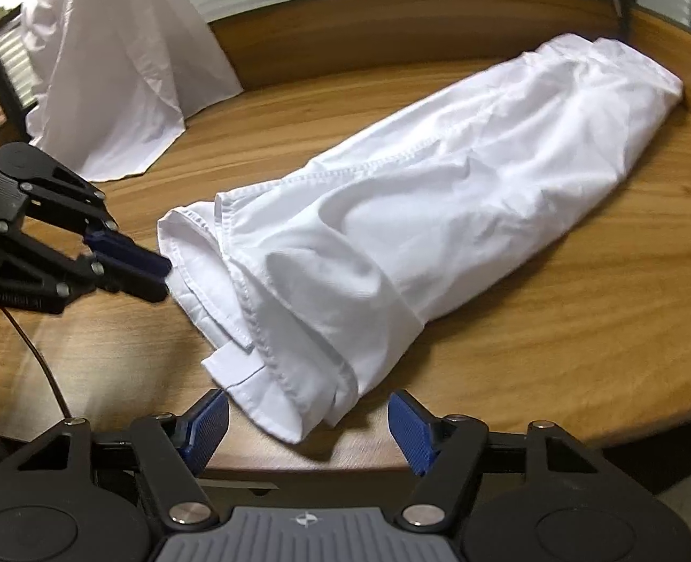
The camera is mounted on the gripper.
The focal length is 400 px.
(1) Does the point at x=453, y=365 or the point at x=465, y=75 sit farther from the camera? Return JSON.
Solution: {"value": "point at x=465, y=75"}
(2) Estimate how far from the lens the point at x=310, y=21 is. I need it in inches. Return JSON.
Solution: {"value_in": 19.7}
(3) Can you tell how far the point at x=90, y=162 is from the camera? I need it in inches. Return JSON.
Solution: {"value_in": 19.7}
(4) The point at x=90, y=162 from the point at x=651, y=240, distance? I need it in inches. Return JSON.
Solution: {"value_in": 26.8}
